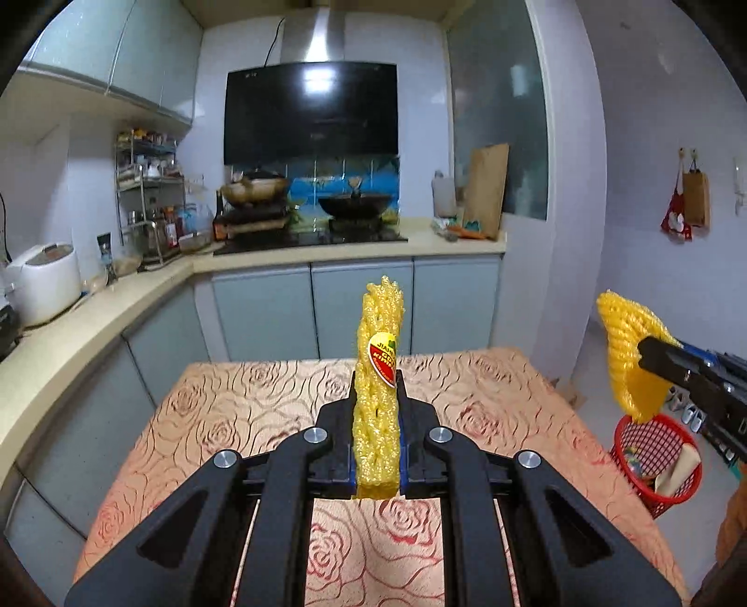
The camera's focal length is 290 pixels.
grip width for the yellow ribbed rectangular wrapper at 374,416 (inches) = 0.5
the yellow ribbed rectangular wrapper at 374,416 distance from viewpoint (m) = 0.077
